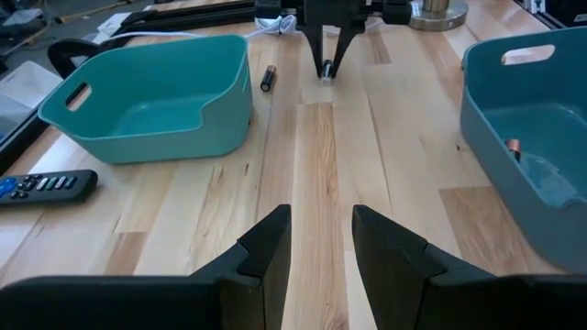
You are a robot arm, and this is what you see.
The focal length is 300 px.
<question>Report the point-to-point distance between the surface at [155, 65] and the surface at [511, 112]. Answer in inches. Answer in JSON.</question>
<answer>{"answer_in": 16.5}</answer>
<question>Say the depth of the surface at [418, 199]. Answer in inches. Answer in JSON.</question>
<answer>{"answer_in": 10.1}</answer>
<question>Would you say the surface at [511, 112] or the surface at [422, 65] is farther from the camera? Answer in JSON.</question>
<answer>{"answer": "surface at [422, 65]"}</answer>
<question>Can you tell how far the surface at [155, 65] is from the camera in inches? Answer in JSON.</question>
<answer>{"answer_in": 14.9}</answer>
